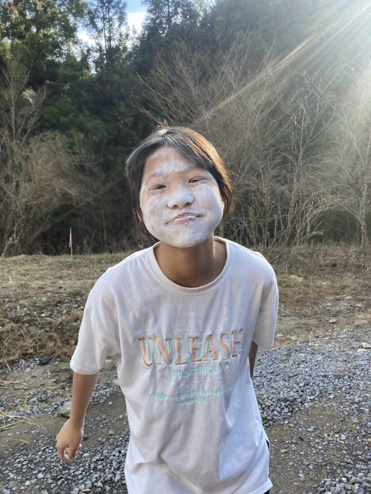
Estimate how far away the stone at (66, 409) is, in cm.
313.5
